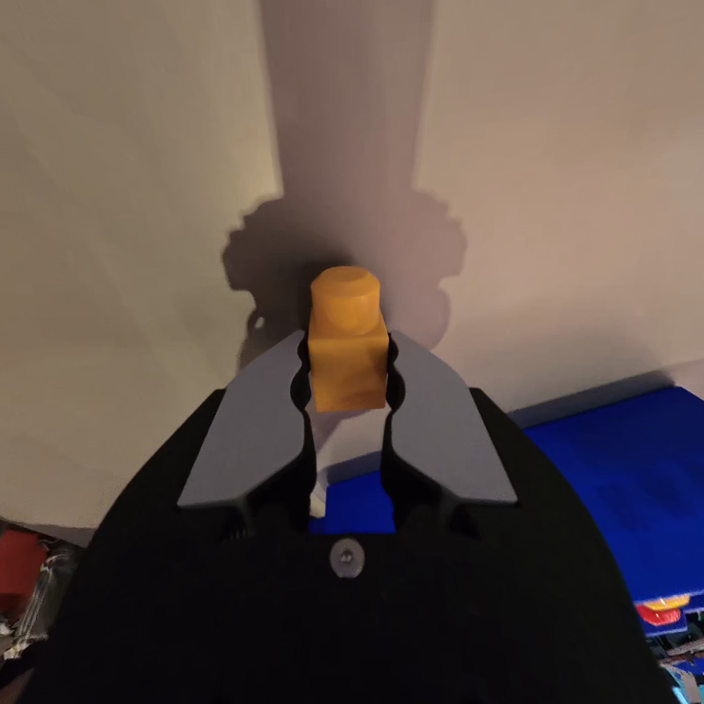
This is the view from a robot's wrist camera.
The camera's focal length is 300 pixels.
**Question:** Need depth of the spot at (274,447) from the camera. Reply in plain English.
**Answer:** As far as I can tell, the spot at (274,447) is 7.4 centimetres from the camera.

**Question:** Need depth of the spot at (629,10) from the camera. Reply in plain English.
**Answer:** As far as I can tell, the spot at (629,10) is 8.7 centimetres from the camera.

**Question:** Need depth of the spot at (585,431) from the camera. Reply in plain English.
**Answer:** As far as I can tell, the spot at (585,431) is 19.9 centimetres from the camera.

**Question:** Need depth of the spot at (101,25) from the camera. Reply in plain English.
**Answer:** As far as I can tell, the spot at (101,25) is 7.9 centimetres from the camera.

